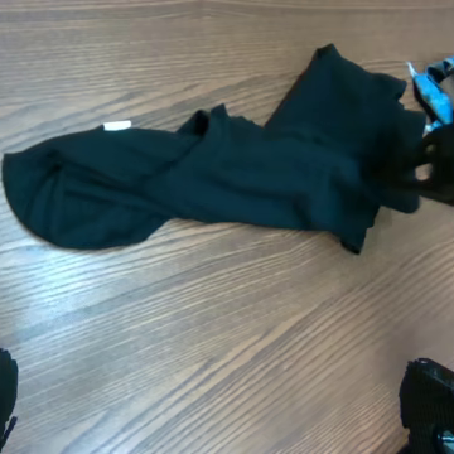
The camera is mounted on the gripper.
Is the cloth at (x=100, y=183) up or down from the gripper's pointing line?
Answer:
Down.
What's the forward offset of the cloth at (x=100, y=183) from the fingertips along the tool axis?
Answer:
Approximately 11.1in.
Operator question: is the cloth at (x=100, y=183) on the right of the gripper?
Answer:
No.
